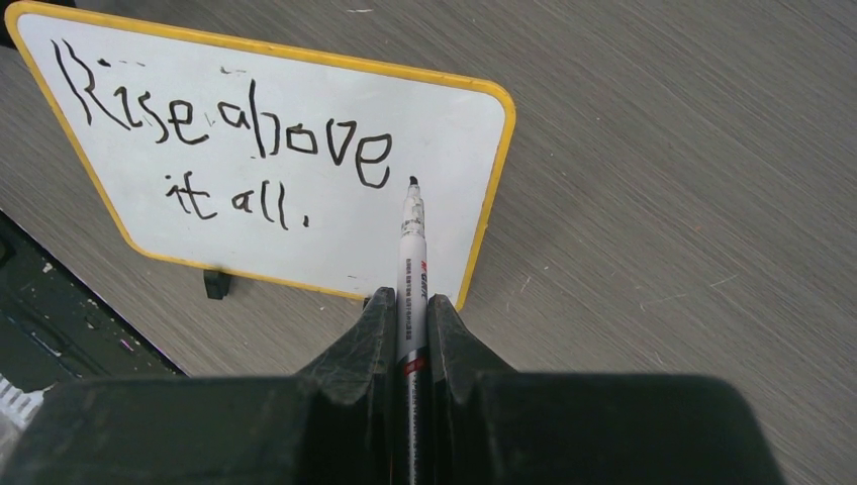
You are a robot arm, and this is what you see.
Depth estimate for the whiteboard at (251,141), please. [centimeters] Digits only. 28.3
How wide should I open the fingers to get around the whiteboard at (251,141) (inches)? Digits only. 11.8
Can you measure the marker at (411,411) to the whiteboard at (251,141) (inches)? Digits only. 9.2
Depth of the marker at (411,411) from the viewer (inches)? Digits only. 4.2
